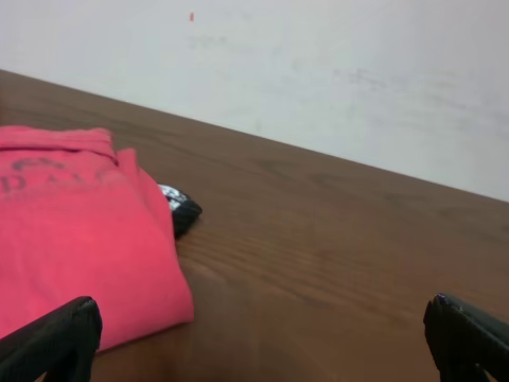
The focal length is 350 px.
Prompt: The cloth seen at [48, 224], left of the hand or right of it?
Response: left

Prompt: How far into the scene is the cloth seen at [48, 224], counting from the camera? Roughly is fine.
Response: roughly 248mm

